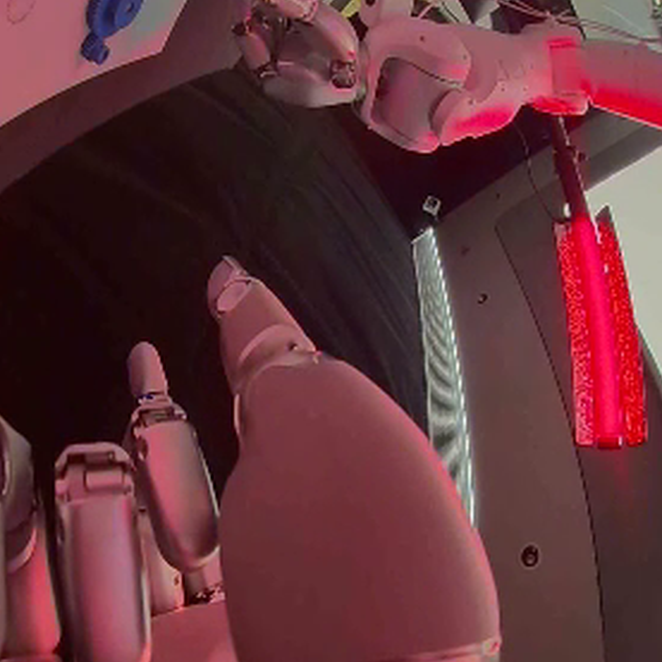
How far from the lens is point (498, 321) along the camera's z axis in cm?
180.0

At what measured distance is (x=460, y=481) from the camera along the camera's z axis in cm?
142.0

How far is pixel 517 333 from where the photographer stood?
164.7 cm

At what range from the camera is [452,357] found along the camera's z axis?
6.254ft

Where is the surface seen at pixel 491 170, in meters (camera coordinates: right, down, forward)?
(1.349, -1.072, 2.522)

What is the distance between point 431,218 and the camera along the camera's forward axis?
9.874 ft

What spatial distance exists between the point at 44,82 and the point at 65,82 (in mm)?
31

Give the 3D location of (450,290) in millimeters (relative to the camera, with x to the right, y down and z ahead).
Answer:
(850, -247, 2293)

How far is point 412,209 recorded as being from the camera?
303.8cm

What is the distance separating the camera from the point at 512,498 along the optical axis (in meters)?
1.205

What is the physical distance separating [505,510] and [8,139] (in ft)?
5.277

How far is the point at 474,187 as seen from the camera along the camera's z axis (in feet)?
8.743

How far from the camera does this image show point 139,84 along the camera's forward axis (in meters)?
0.368

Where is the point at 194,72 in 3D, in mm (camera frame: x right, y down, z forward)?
(-226, -410, 525)
